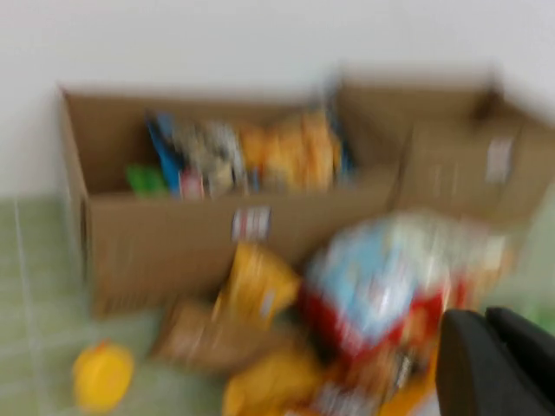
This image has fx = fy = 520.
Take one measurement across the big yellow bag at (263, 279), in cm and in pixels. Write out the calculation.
True size: about 7.4 cm
Opposite edges: (248, 321), (273, 254)
Apparent size = sqrt((273 - 248)^2 + (321 - 254)^2) = 72 px
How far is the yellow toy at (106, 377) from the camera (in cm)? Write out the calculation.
True size: about 4.4 cm
Opposite edges: (74, 377), (131, 377)
Apparent size = 131 - 74 = 57 px
Distance from the camera = focal length * true size / apparent size = 520 * 4.4 / 57 = 40.1 cm
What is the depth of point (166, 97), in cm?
60.6
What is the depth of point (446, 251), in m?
0.499
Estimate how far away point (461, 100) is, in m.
0.791
